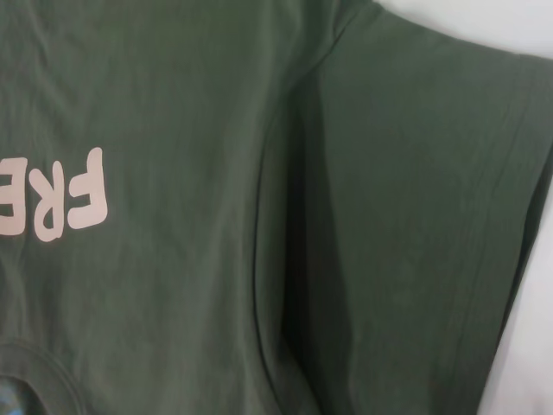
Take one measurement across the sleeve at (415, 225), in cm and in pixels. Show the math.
Real size: about 9.7 cm
Endpoints: (302, 195), (520, 253)
Size in pixels = sqrt((520 - 302)^2 + (253 - 195)^2) = 226 px
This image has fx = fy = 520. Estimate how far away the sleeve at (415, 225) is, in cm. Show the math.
Depth = focal length * real size / size in pixels = 520 * 9.7 / 226 = 22.3 cm
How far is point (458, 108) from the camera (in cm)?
21.7
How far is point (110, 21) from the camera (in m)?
0.336
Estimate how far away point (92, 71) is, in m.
0.339
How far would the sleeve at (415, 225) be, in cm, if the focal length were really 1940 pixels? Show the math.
Depth = focal length * real size / size in pixels = 1940 * 9.7 / 226 = 83.3 cm
